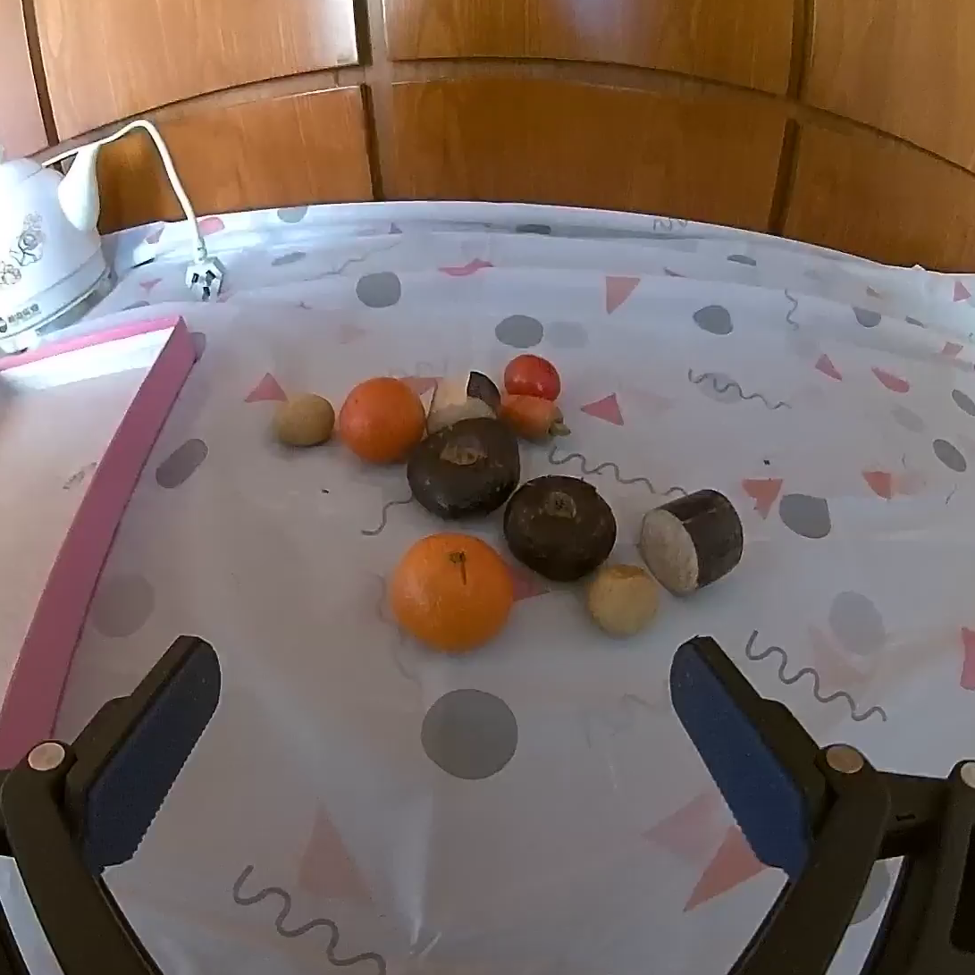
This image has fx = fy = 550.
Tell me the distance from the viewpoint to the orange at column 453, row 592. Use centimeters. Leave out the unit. 17.2
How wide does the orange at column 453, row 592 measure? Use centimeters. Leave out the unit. 4.0
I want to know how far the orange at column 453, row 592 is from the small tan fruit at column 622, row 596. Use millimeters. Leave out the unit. 59
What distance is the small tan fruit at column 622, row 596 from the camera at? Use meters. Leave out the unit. 0.179
